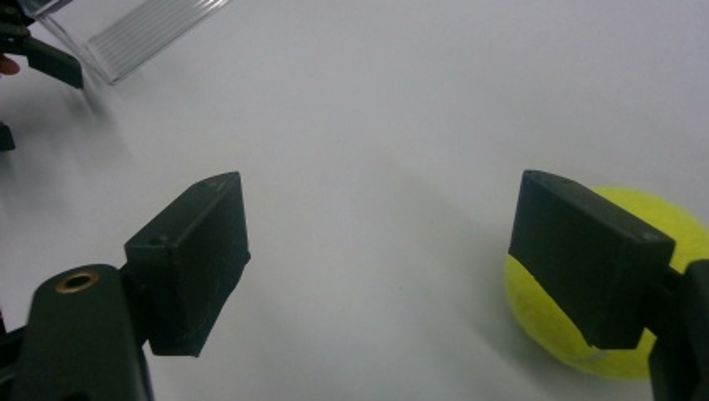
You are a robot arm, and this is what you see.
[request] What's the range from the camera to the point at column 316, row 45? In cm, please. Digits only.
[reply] 28.5
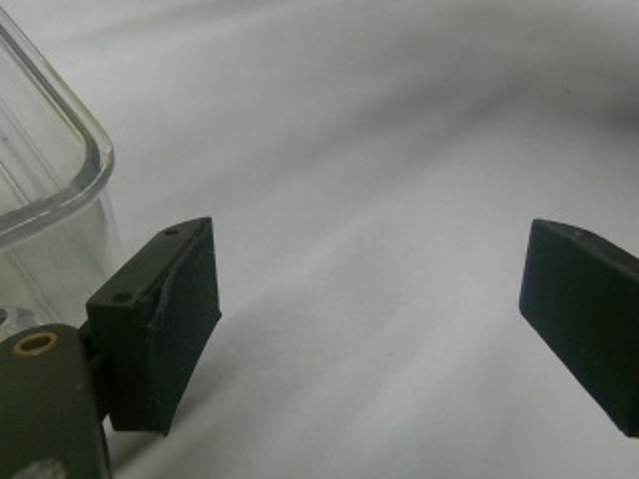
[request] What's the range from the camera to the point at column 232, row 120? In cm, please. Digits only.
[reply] 17.0
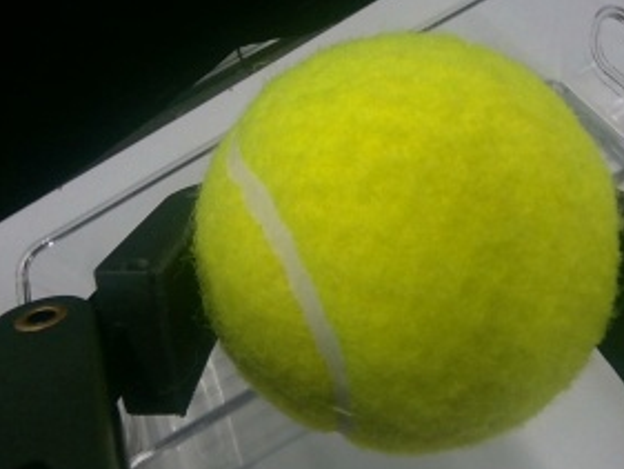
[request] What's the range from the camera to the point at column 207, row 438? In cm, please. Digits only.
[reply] 21.7
